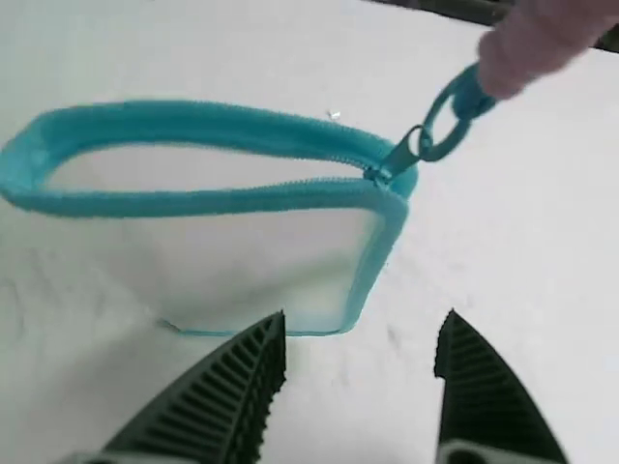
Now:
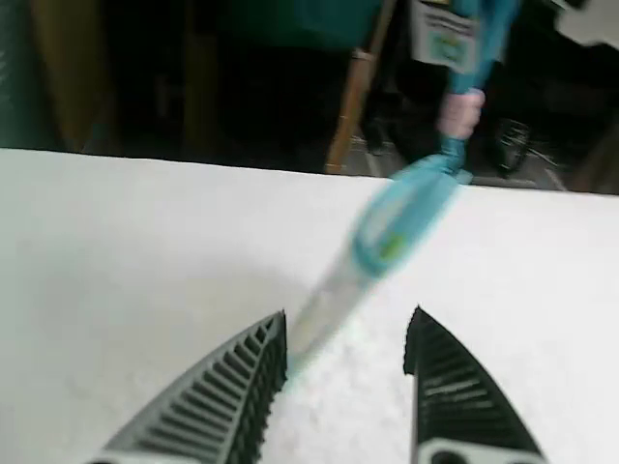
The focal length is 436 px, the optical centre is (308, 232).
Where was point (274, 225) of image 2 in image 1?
[214, 57]
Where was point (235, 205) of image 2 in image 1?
[164, 23]
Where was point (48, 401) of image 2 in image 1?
out of view
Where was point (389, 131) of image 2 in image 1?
out of view
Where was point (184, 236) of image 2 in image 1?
[96, 64]
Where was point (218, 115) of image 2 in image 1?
out of view
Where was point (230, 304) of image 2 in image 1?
[157, 160]
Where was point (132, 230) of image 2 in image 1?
[25, 51]
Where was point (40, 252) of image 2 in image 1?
out of view
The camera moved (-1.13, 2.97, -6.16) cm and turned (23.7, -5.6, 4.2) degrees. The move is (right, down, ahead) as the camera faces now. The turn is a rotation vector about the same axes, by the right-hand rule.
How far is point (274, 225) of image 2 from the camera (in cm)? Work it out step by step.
Match in image 1: (214, 57)
Lens distortion: small
Without the rotation = (214, 57) rotated by (-23.7, 5.6, -4.2) degrees = (258, 252)
Shift in y = 252 − 225 = 27 px
Pixels from centre = 252 − 232 = 20 px
Depth = (focal length × move down − pixels from centre × move ahead) ÷ shift = (436 × 2.97 − 20 × (-6.16)) ÷ 27 = (1294.92 − (-123.2)) ÷ 27 = 1418.12 ÷ 27 = 52.5 cm
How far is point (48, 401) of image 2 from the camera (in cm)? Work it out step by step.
Match in image 1: out of view, so can't triangulate
Depth by eye ≈ 33.0 cm
